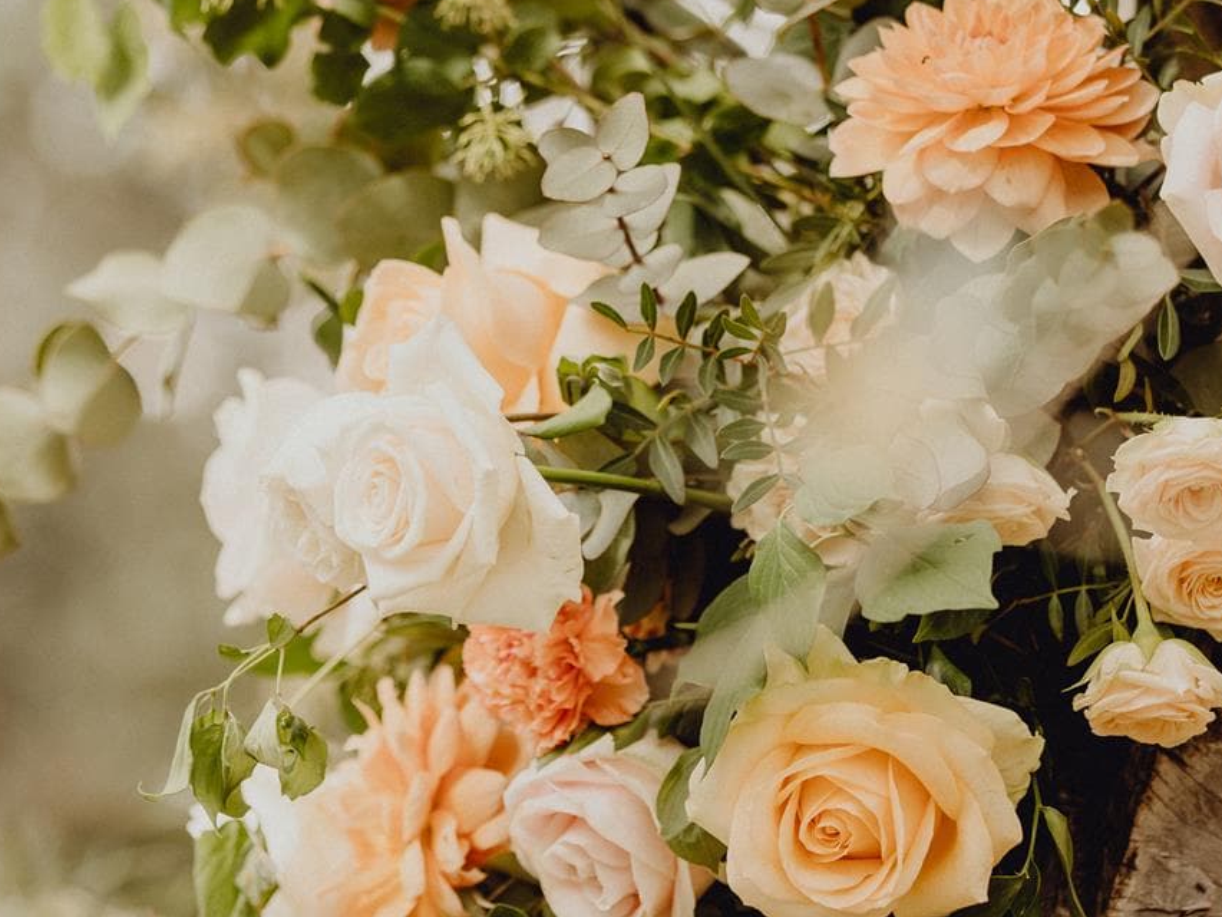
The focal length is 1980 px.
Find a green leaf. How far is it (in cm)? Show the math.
Position in the image: (755, 624)
Opposite edges: (704, 746), (806, 546)
Apparent size = √((806 − 704)² + (746 − 546)²) = 225 px
True size ≈ 5.4 cm
Distance = focal length × true size ÷ apparent size = 1980 × 5.4 ÷ 225 = 47.5 cm
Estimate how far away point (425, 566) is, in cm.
45.7
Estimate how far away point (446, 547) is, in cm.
45.7
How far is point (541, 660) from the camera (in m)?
0.543
